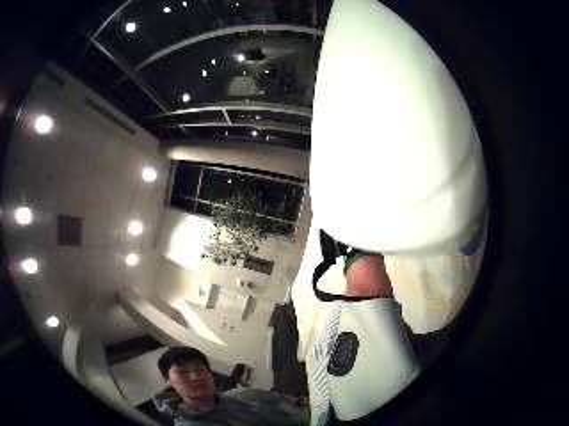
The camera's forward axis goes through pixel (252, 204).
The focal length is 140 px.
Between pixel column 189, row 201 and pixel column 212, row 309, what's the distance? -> 309 centimetres.
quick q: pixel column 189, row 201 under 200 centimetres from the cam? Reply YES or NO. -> NO.
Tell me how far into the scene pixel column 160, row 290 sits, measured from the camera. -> 319 centimetres.
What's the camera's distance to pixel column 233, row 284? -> 300 centimetres.
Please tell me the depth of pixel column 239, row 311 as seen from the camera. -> 302 centimetres.
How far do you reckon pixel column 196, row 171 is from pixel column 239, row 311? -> 406 centimetres.
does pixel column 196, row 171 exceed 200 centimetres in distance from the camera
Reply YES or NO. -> YES.
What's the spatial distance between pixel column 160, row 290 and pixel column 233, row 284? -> 241 centimetres.
